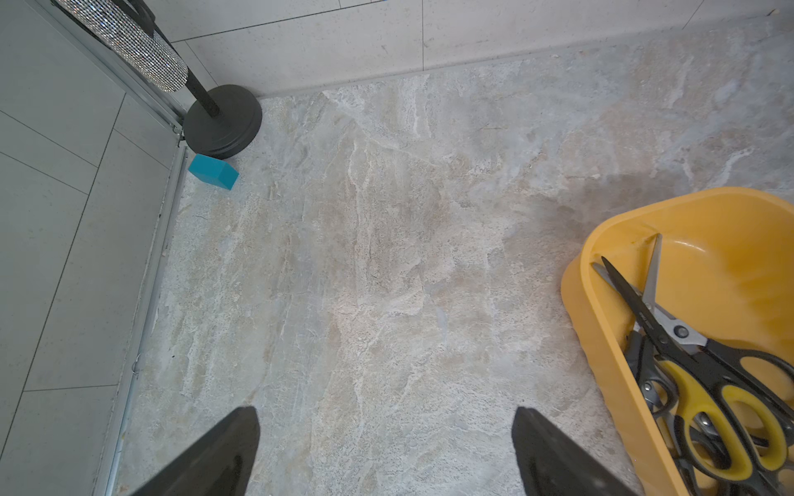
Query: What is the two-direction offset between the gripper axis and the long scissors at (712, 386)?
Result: right by 0.254m, then down by 0.093m
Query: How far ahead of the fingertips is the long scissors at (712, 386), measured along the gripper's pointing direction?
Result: 0.088m
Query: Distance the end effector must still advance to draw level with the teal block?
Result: 0.298m
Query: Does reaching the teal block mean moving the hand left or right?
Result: left
